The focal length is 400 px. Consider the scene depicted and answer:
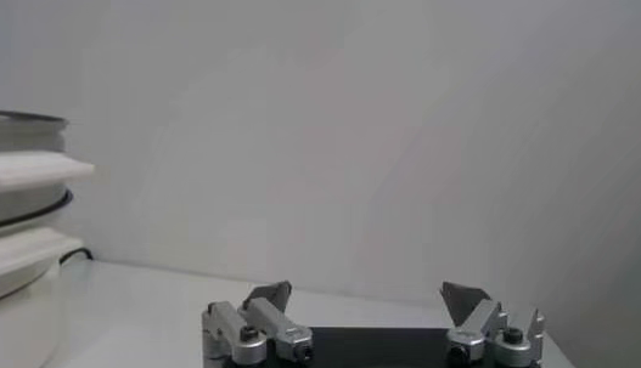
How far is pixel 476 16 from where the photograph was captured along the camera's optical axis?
1.640 feet

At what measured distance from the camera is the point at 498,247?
533mm

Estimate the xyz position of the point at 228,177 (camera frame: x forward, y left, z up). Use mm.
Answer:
(590, 132, 8)

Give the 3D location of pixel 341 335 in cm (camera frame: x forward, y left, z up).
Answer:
(16.0, -0.8, -6.1)

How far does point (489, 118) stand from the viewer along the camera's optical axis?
512mm

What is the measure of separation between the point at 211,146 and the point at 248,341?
1.570 feet

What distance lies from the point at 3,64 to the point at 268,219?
17.85 inches

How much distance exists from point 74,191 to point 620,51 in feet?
2.555

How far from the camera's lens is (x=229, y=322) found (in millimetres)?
158

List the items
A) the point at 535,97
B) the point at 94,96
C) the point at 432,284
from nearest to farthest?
the point at 535,97, the point at 432,284, the point at 94,96

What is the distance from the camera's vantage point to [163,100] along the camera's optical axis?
1.956 feet

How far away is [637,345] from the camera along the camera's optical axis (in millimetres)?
520

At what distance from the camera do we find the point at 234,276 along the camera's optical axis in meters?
0.604

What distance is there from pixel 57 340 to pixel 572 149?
61.8 centimetres

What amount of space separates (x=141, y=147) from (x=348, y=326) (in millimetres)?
392

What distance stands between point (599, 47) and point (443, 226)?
294mm

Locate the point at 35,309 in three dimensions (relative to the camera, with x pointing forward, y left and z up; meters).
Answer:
(0.350, 0.239, -0.106)

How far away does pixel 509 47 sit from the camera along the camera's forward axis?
0.497 meters

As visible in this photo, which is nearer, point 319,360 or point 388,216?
point 319,360

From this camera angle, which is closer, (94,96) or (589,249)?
(589,249)

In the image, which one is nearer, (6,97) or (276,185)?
(276,185)

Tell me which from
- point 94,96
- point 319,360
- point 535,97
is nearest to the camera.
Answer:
point 319,360

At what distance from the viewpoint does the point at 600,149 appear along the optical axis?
1.617 ft
